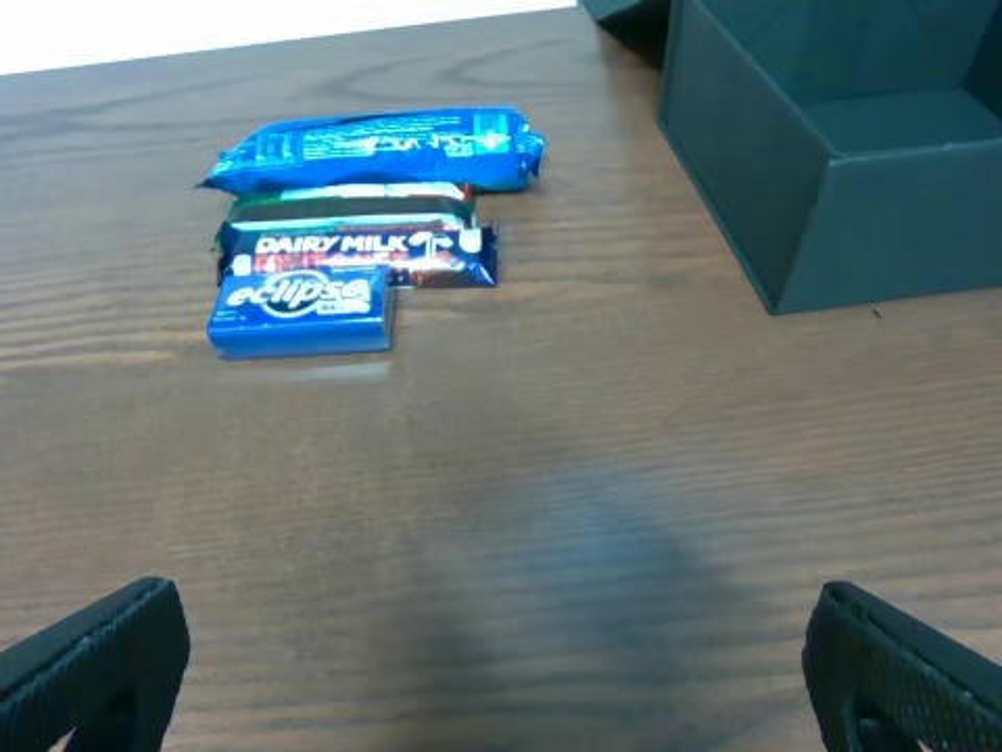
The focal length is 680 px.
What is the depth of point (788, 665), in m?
0.21
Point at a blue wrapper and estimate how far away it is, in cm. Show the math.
Pixel: (305, 312)
Endpoints: (210, 318), (392, 307)
Apparent size = √((392 − 210)² + (318 − 307)²) = 182 px
Physical size ≈ 8.0 cm
Depth = focal length × physical size / apparent size = 680 × 8.0 / 182 = 29.9 cm
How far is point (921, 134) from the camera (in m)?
0.39
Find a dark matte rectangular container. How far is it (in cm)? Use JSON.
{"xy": [898, 184], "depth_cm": 25.9}
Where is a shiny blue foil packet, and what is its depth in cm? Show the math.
Pixel: (476, 147)
Endpoints: (228, 151), (543, 149)
Apparent size = √((543 − 228)² + (151 − 149)²) = 315 px
Physical size ≈ 16.9 cm
Depth = focal length × physical size / apparent size = 680 × 16.9 / 315 = 36.5 cm
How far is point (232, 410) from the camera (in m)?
0.29
